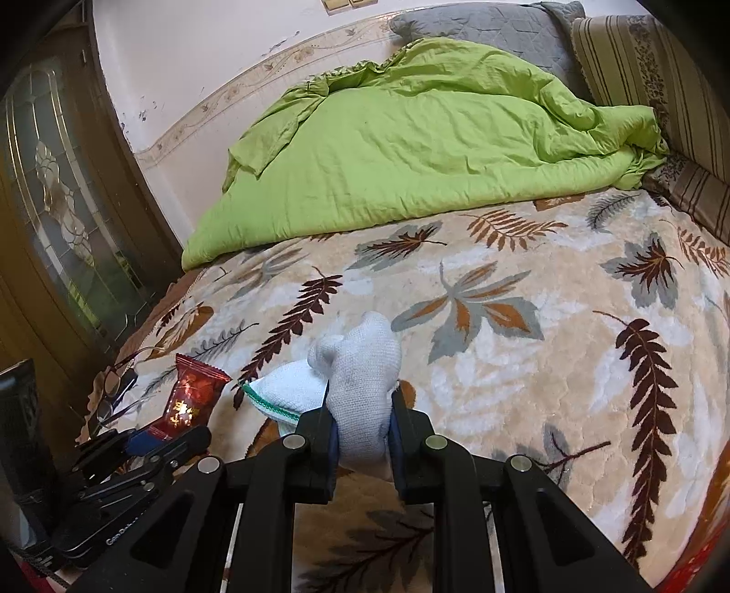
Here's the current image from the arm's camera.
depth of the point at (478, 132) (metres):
0.469
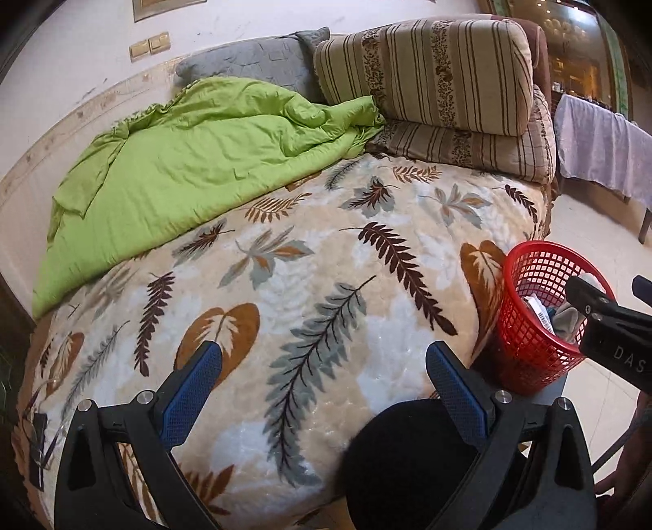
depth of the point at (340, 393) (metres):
0.209
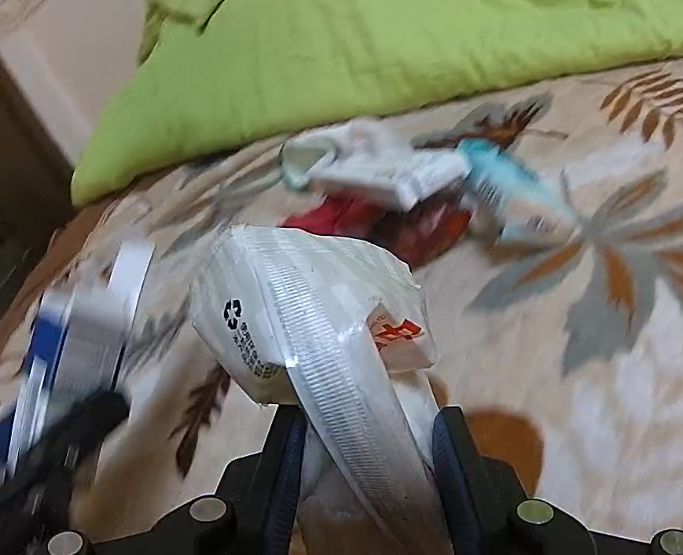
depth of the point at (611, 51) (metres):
0.365
